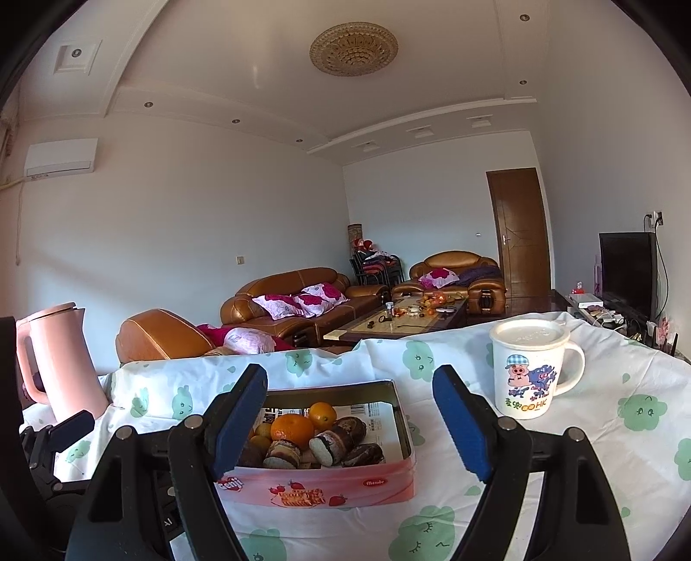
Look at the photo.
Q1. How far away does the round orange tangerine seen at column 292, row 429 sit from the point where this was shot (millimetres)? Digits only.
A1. 252

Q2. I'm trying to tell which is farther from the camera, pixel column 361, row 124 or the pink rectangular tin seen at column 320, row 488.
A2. pixel column 361, row 124

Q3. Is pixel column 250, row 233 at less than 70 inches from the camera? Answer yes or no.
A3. no

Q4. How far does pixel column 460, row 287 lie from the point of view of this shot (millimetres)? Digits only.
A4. 3238

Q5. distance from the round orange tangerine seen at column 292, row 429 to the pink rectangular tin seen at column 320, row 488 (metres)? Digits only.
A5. 0.093

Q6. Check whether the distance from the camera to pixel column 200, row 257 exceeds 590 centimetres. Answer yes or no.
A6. no

